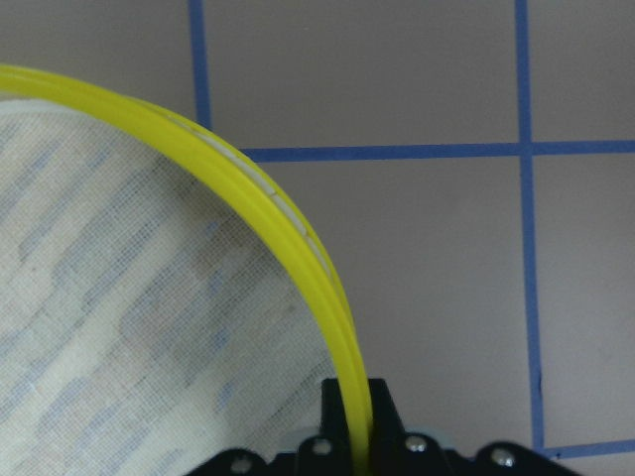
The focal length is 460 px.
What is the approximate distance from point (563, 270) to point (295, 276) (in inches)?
11.63

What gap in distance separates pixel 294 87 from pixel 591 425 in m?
0.347

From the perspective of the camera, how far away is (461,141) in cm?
34.0

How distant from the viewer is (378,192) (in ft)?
1.100

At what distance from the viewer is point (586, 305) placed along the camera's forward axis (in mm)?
355

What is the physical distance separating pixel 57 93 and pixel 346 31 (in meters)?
0.247

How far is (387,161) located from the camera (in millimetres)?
335

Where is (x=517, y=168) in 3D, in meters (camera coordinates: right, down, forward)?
(0.146, -0.051, 0.345)

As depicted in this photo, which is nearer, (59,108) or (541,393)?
(59,108)

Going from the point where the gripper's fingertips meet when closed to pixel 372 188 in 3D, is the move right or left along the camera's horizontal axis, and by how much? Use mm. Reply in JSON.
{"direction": "right", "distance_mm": 25}

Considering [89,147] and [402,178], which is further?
[402,178]

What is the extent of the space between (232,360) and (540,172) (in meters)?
0.273

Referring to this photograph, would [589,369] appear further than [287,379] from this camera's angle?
Yes

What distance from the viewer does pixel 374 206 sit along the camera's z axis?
0.335 metres

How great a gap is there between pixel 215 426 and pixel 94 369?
0.061 m

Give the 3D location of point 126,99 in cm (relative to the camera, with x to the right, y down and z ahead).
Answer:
(-5.4, -3.7, 12.5)

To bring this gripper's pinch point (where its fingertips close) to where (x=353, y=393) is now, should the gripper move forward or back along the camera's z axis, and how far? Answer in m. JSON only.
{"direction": "back", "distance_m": 0.029}

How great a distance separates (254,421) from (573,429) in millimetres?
290

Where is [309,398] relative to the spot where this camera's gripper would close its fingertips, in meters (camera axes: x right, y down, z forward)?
(-0.017, 0.004, 0.022)

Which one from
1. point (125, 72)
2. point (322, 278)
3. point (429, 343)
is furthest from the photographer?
point (429, 343)

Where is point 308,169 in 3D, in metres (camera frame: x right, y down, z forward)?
(-0.011, -0.047, 0.330)

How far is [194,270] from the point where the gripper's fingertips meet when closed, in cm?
8.5

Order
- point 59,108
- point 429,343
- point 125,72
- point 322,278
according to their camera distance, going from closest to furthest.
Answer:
point 322,278 → point 59,108 → point 125,72 → point 429,343

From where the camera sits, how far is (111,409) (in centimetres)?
20.7

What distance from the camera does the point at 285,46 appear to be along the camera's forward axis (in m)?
0.325

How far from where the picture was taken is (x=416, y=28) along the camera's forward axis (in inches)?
13.15

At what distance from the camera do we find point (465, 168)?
13.43 inches
